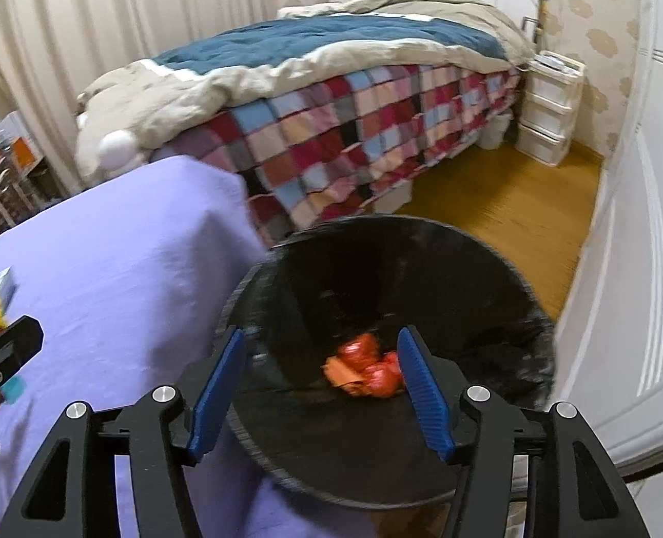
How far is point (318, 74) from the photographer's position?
520 mm

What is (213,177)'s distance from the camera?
0.334 metres

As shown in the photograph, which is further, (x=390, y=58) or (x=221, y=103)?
(x=390, y=58)

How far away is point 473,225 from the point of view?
1.098 m

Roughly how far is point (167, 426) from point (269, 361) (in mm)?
212

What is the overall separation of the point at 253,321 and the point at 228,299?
0.099 ft

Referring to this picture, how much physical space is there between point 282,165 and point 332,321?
337 millimetres

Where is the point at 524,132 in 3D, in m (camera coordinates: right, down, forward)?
(1.018, -0.700, 1.319)

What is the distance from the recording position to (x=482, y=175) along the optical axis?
1290 mm

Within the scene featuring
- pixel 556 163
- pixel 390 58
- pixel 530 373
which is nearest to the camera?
pixel 530 373

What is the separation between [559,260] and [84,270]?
1277 millimetres

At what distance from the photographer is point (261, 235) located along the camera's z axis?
23.64 inches

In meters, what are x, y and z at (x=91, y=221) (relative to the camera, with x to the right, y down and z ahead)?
(-0.252, -0.047, 0.259)

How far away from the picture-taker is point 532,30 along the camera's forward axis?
1.073m

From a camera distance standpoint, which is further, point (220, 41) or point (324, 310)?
point (220, 41)

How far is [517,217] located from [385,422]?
1.129 metres

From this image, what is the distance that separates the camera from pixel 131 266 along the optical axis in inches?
7.96

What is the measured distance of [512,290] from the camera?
0.254 metres

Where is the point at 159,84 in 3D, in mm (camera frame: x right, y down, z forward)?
(-338, -359, 477)

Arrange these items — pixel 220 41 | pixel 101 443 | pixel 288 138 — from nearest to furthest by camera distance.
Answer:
pixel 101 443 < pixel 288 138 < pixel 220 41

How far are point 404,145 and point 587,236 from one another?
90.7 cm

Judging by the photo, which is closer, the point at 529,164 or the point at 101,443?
the point at 101,443

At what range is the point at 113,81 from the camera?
0.736 metres
